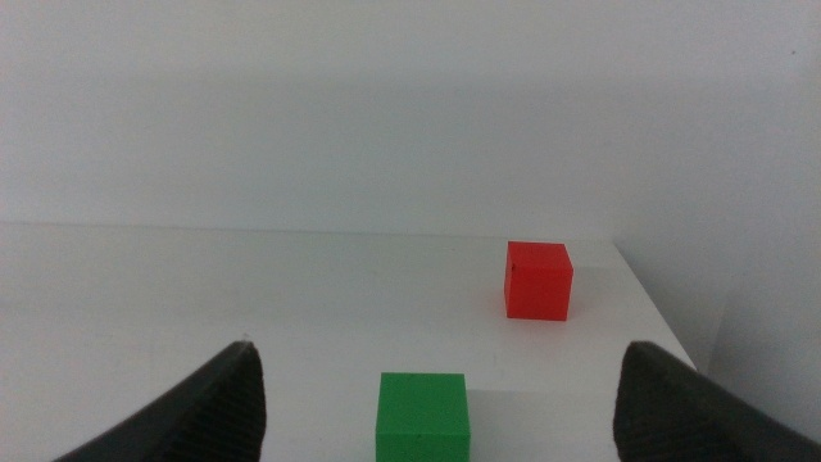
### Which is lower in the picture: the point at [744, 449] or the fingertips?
The point at [744, 449]

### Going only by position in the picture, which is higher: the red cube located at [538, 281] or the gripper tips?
The red cube located at [538, 281]

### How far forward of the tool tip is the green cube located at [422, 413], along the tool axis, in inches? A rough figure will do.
About 6 inches

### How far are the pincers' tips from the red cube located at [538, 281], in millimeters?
About 377 millimeters

